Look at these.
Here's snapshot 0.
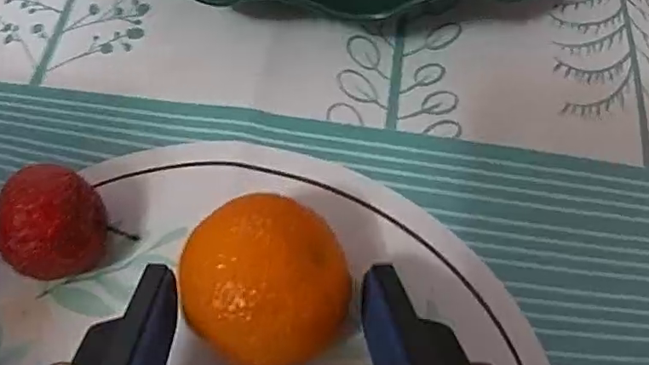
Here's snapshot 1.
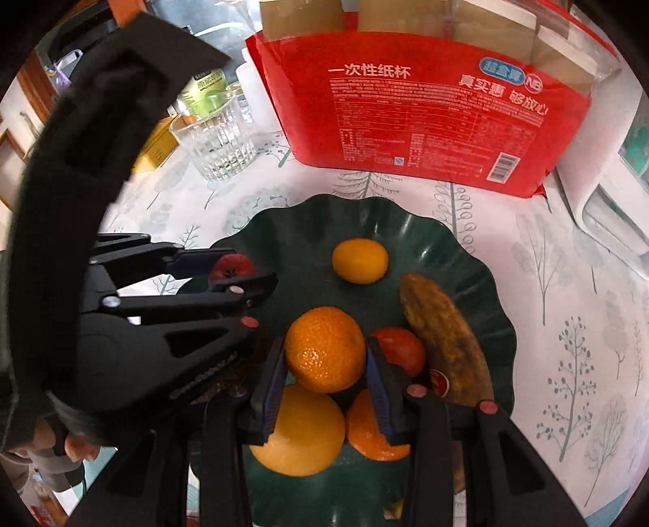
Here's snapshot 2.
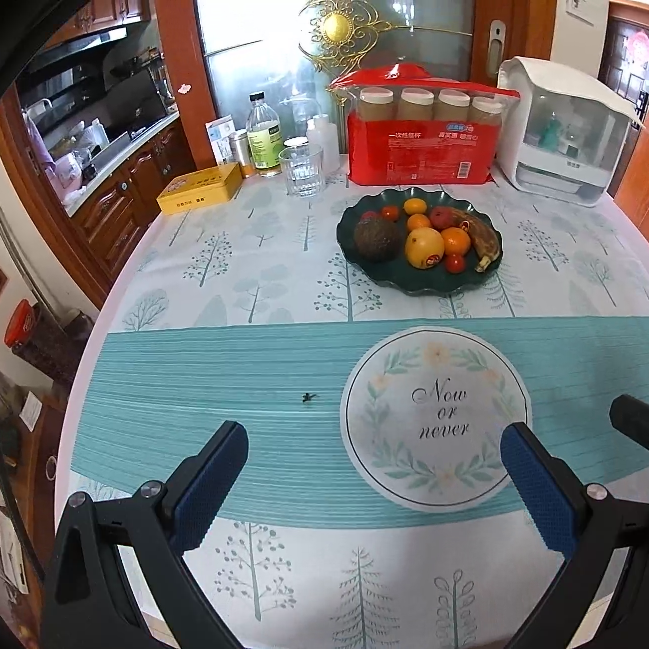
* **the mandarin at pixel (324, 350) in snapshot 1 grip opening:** 3.7 centimeters.
